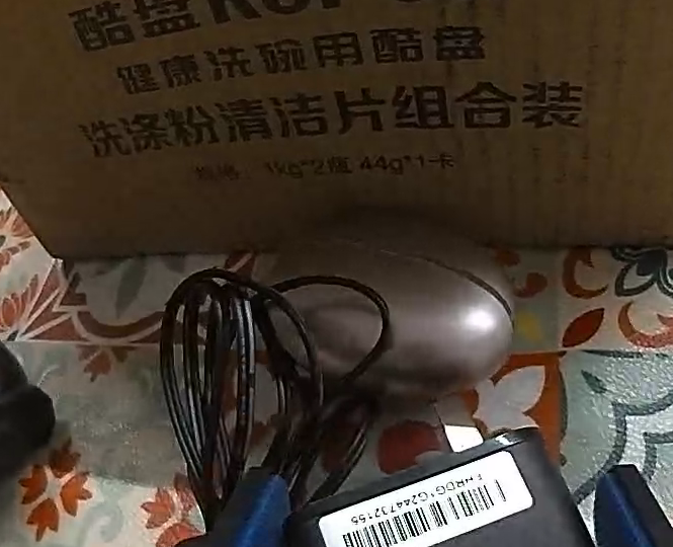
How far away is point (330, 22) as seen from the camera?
4.99 inches

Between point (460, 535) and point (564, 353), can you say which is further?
point (564, 353)

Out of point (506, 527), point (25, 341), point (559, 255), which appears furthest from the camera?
point (25, 341)

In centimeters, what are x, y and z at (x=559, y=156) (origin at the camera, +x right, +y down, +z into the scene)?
(5.3, -2.9, 14.3)

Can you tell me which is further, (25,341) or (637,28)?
(25,341)

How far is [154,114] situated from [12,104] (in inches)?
1.89

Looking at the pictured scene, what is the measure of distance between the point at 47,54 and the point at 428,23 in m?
0.10

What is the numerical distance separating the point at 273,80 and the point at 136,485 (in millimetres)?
108

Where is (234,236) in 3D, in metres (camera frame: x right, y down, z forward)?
(-0.032, -0.012, 0.192)

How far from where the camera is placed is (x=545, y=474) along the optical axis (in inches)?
4.02

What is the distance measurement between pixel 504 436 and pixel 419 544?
2.6 cm

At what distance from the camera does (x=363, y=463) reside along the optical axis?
0.470 ft

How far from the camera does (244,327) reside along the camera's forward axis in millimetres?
125

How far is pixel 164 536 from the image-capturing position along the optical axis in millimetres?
143

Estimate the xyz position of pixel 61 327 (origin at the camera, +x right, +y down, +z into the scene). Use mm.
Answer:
(-96, 17, 202)

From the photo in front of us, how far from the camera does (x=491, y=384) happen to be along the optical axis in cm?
14.9

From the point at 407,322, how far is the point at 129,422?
0.09 metres

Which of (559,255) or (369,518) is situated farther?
(559,255)

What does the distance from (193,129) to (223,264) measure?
0.172 ft

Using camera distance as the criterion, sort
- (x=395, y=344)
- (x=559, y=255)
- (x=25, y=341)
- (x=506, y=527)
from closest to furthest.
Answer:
(x=506, y=527) < (x=395, y=344) < (x=559, y=255) < (x=25, y=341)

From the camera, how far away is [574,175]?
0.480 feet

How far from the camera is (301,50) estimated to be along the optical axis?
13.4 cm

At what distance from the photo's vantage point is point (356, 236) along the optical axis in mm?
160
